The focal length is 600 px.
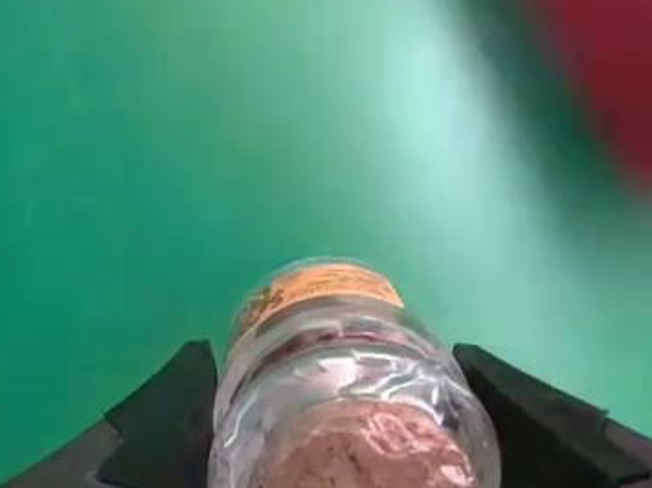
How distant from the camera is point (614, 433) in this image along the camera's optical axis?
7.2 cm

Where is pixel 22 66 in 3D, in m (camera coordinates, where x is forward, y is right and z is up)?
(0.174, -0.092, 0.053)

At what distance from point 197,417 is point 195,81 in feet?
0.401

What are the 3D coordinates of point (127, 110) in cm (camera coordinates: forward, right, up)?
(17.6, -6.0, 4.0)

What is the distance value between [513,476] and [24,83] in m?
0.169

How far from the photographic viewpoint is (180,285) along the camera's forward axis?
17.5 cm

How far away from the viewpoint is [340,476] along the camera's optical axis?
0.204 feet

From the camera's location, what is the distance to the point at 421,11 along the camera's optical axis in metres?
0.177

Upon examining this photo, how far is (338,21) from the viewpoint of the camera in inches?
6.97

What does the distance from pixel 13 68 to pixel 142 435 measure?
0.150m

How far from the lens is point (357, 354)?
0.069 m

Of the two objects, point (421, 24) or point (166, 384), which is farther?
point (421, 24)

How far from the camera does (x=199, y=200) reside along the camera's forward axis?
6.93 inches

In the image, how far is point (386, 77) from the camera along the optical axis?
177mm

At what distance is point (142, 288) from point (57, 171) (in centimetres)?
4.4

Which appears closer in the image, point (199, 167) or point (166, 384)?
point (166, 384)

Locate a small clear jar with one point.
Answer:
[344, 419]

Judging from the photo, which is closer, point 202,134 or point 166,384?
point 166,384
